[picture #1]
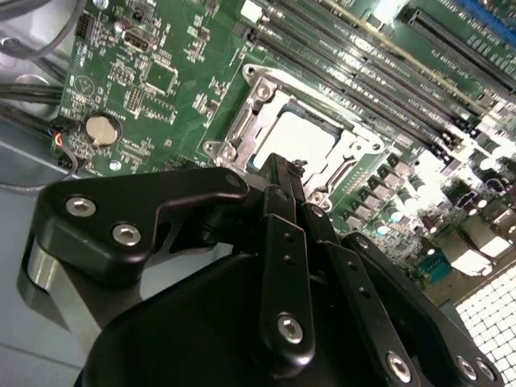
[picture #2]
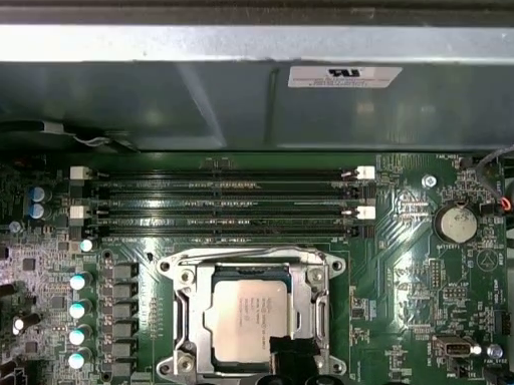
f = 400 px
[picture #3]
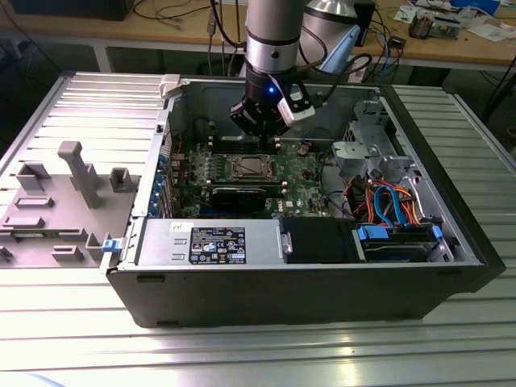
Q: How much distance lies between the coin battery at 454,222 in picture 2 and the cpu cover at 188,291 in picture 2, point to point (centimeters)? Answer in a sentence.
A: The straight-line distance between the coin battery at 454,222 in picture 2 and the cpu cover at 188,291 in picture 2 is 14.9 cm.
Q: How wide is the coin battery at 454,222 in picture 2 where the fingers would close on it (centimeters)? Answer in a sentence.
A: The coin battery at 454,222 in picture 2 is roughly 2.4 cm across.
